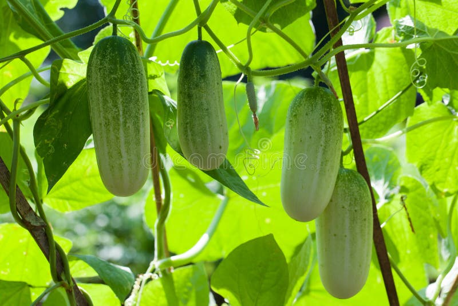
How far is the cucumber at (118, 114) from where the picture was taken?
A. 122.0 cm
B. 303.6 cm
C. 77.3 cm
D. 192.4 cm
C.
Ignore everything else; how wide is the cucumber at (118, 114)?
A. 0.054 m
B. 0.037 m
A.
